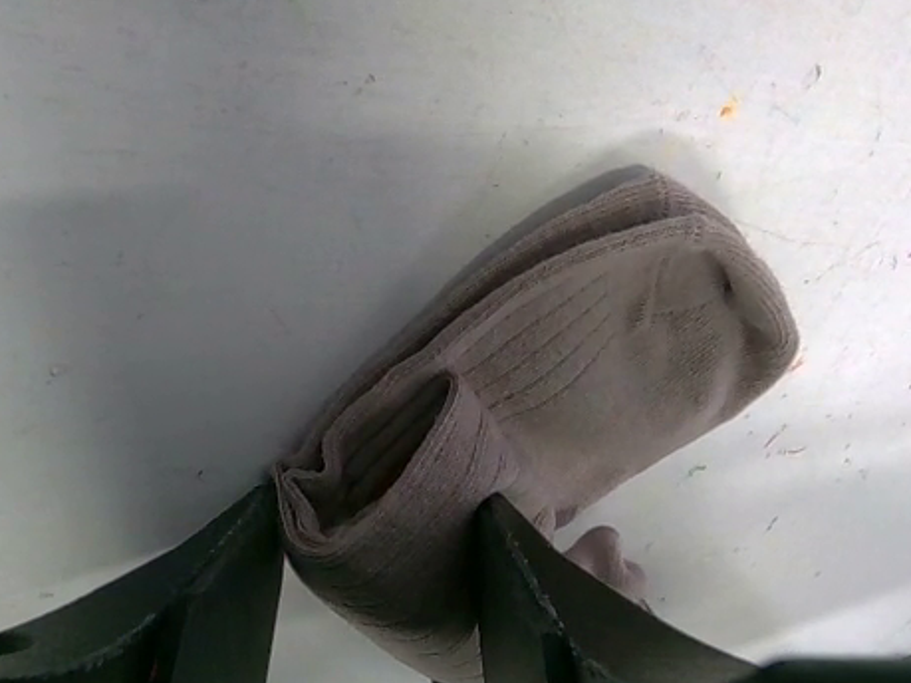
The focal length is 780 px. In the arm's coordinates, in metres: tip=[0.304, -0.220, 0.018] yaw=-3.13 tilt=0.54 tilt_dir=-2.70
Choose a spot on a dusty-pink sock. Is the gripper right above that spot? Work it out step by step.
Dusty-pink sock: at (568, 386)
Spot straight below the gripper: (377, 504)
Gap right in the image ≈ 0.042 m
Gap up in the image ≈ 0.015 m
Image right, in the arm's axes = (cos(yaw), sin(yaw)) = (cos(-3.13), sin(-3.13)) = (-1.000, -0.012)
Image up, in the arm's axes = (-sin(yaw), cos(yaw)) = (0.012, -1.000)
Move = gap right * image right + gap up * image up = 0.042 * (-1.000, -0.012) + 0.015 * (0.012, -1.000) = (-0.042, -0.016) m
New position = tip + move = (0.304, -0.220) + (-0.042, -0.016) = (0.262, -0.236) m
Length of the move = sqrt((-0.042)^2 + (-0.016)^2) = 0.045 m
Lined up (within 0.02 m)? 0.045 >= 0.02, so no
